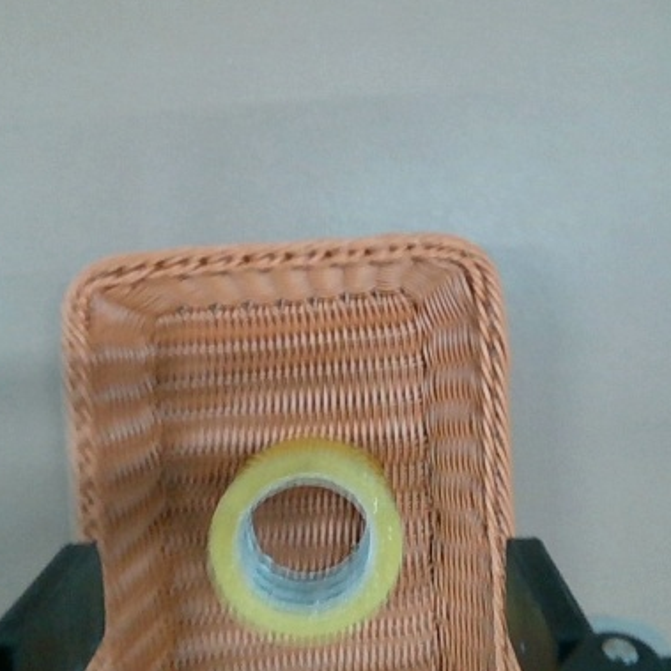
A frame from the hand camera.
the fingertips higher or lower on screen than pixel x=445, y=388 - lower
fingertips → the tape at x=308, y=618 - 0.27 meters
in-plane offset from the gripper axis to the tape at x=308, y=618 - 0.01 meters to the left; 0.15 meters down
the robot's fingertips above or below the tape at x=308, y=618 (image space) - above
